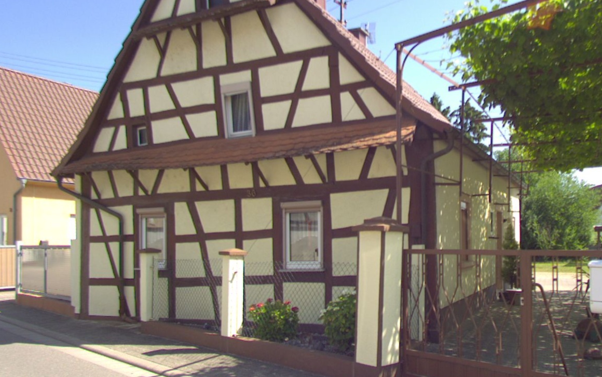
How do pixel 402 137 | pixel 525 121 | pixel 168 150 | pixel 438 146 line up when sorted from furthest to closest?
pixel 168 150, pixel 525 121, pixel 438 146, pixel 402 137

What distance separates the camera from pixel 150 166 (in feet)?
31.2

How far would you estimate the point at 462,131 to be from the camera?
24.5ft

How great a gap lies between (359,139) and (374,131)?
26 cm

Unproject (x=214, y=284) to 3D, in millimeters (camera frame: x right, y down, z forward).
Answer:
(-1474, 1620, 9081)

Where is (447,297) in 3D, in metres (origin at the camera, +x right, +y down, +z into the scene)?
(1.45, 1.04, 4.92)

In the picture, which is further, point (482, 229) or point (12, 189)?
point (12, 189)

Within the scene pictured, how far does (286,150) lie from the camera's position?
8163 mm

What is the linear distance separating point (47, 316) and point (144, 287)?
12.4ft

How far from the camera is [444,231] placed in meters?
7.78

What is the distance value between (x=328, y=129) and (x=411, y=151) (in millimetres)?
1393

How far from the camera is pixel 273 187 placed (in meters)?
8.74

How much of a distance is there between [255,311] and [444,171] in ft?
11.6

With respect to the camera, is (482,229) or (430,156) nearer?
(430,156)

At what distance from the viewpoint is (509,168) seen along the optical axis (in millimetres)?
12051

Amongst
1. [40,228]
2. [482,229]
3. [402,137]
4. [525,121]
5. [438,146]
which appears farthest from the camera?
[40,228]

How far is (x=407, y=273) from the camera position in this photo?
17.5ft

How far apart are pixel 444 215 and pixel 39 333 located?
7.68 meters

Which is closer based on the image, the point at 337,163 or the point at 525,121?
the point at 337,163

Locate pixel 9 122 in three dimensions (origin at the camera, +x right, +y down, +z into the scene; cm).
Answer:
(-1028, -221, 2001)

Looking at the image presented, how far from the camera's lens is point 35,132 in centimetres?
2048

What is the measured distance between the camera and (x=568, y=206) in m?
48.1

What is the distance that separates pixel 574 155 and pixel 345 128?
7.50m
